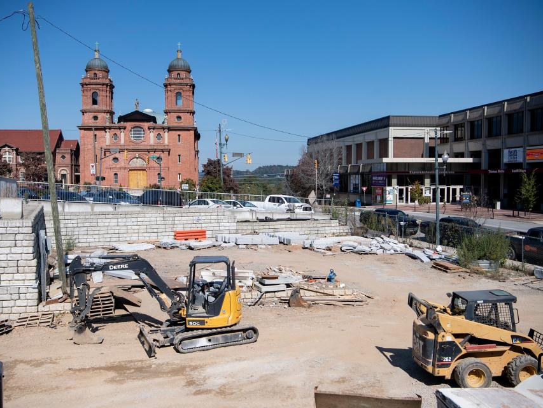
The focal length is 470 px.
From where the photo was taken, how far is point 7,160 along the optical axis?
68356 millimetres

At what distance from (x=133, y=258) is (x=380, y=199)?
157ft

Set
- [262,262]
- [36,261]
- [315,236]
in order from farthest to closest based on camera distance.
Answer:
[315,236] → [262,262] → [36,261]

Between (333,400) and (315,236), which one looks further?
(315,236)

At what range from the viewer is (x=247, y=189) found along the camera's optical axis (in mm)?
62938

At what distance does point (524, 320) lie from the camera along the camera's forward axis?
1418 cm

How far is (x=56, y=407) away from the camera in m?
8.18

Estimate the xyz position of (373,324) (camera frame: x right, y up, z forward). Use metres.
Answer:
(2.95, -3.48, 13.55)

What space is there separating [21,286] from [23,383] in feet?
17.1

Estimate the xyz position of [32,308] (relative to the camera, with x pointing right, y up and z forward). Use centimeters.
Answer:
(-713, -311, 1378)

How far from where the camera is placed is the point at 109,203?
28.5m

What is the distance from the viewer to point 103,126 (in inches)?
2518

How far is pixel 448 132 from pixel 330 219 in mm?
30750

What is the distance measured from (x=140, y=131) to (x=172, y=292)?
57.4 meters

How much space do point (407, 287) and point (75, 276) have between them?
12521 millimetres

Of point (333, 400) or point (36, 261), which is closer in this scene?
point (333, 400)

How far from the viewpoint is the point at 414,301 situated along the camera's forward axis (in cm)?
982

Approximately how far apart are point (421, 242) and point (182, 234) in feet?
47.2

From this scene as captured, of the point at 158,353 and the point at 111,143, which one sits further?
the point at 111,143

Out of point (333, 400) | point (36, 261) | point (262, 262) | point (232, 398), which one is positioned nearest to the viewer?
point (333, 400)

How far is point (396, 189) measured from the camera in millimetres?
53807

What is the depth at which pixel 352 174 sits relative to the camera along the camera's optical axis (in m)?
66.1

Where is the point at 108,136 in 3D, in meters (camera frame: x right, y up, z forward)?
(-22.57, 9.39, 64.17)
